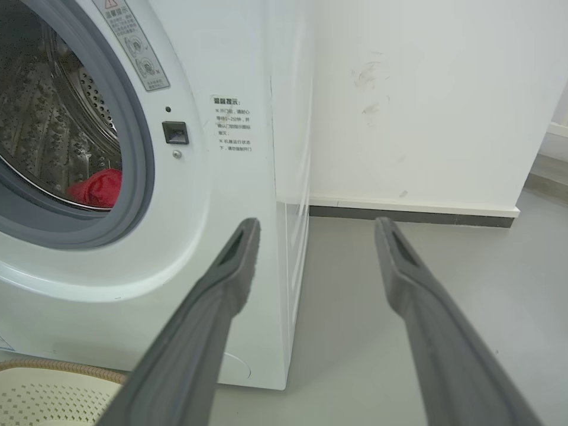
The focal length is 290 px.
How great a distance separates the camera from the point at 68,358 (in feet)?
1.866

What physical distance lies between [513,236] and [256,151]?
98.9 centimetres

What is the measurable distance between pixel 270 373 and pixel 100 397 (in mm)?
257

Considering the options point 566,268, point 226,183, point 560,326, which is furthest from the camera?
point 566,268

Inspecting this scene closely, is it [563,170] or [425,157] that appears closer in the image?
[425,157]

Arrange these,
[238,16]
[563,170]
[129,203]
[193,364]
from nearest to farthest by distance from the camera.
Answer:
[193,364] < [238,16] < [129,203] < [563,170]

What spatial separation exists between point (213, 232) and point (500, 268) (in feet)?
2.696

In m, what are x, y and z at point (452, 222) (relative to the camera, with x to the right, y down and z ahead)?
(0.573, 0.031, 0.939)

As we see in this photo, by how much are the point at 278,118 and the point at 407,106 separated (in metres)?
0.657

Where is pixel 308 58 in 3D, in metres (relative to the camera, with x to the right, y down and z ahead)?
(0.045, -0.288, 0.535)

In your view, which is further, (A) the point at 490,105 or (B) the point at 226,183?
(A) the point at 490,105

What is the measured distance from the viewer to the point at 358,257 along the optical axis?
2.770 feet

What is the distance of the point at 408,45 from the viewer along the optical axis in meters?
0.712

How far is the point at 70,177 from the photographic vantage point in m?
0.677

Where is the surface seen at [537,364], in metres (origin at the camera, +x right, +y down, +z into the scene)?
(0.512, 0.310, 0.529)

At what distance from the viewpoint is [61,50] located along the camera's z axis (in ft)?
2.086

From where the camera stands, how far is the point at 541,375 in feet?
1.678

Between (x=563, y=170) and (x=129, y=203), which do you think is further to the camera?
(x=563, y=170)

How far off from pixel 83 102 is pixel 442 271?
1017 mm

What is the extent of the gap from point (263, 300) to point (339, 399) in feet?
0.947

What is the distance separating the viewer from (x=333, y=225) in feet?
3.220

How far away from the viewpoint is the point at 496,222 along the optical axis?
913 millimetres

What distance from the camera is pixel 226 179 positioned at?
295mm
